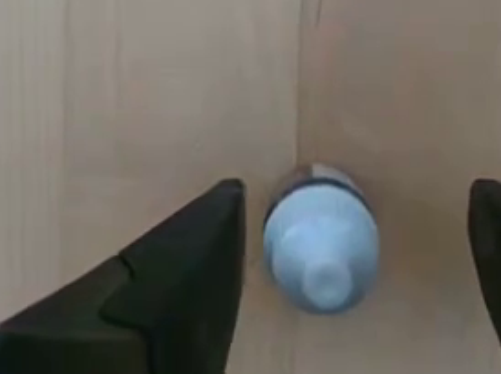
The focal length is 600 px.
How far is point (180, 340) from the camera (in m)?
0.073
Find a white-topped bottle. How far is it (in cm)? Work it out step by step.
Location: (319, 227)
Edge pixels: (264, 238), (377, 238)
Size in the image = 377 − 264 = 113 px
True size ≈ 1.7 cm
Distance from the camera = focal length × true size / size in the image = 600 × 1.7 / 113 = 9.0 cm
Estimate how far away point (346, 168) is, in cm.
11.9
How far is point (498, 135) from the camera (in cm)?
11.9
